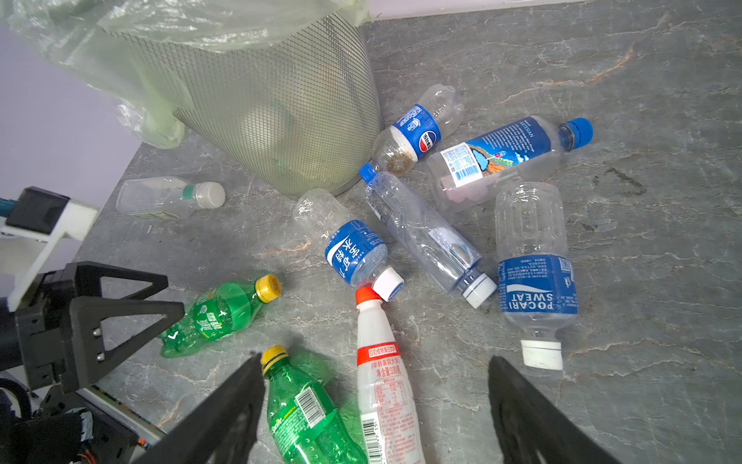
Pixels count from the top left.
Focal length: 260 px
1. wrist cam: the red-capped white bottle at pixel column 390, row 424 above or below the jaws' center line, how far
down 16.1 centimeters
2. how far to strafe and how far to raise or lower to aim at the green bottle at pixel column 305, row 422
left 6.4 centimeters, down 18.0 centimeters
3. sideways move needed to align with the red-capped white bottle at pixel column 390, row 424?
right 1.5 centimeters
4. How far ahead of the fingertips is the red-capped white bottle at pixel column 390, row 424, measured along the gripper's pointing direction?
roughly 6.7 centimeters
